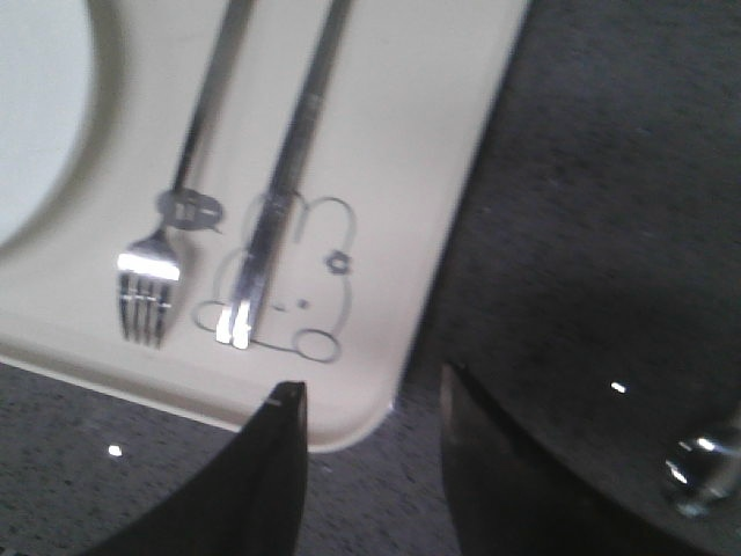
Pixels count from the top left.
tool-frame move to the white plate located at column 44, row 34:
5.9 inches left / 3.0 inches up / 7.1 inches forward.
